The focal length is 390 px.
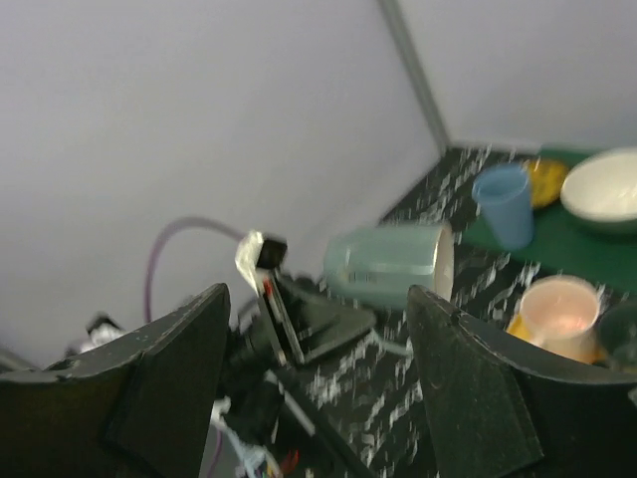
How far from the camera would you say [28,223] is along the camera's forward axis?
0.623m

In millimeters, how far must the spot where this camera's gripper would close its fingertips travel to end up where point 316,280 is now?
801

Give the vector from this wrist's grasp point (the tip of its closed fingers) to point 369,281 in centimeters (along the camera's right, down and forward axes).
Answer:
(4.2, 1.3, 18.6)

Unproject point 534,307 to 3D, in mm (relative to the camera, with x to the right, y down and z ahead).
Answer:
(283, 85, 516)

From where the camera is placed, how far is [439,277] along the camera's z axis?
321mm

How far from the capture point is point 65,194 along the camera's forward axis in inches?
25.11

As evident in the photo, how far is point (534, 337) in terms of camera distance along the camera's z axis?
48.1 centimetres

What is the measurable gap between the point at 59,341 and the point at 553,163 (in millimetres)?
984

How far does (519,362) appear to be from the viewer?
75mm

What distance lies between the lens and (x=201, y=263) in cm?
79.0

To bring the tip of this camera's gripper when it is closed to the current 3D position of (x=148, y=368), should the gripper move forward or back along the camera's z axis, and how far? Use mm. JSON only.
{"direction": "back", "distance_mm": 69}

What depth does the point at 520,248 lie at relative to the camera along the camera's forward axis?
0.683 m

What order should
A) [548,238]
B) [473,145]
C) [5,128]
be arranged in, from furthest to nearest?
[473,145] > [548,238] > [5,128]

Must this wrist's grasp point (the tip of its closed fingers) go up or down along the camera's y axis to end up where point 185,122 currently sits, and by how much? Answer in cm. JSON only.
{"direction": "up", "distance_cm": 23.7}

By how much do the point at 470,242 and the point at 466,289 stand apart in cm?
11.3

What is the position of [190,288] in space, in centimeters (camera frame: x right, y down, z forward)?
(-26.9, 9.2, 79.2)

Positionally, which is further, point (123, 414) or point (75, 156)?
point (75, 156)

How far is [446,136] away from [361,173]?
280mm

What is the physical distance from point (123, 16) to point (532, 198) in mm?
776

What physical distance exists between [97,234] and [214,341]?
0.659m

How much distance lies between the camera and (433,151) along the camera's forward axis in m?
1.038

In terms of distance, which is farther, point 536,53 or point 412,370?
point 536,53

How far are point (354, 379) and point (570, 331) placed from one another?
0.337 m

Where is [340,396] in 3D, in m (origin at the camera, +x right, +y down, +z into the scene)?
(0.031, 0.260, 0.658)

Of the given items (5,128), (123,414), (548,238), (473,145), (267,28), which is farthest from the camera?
(473,145)

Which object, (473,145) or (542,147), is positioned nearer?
(542,147)

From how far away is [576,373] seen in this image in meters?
0.066
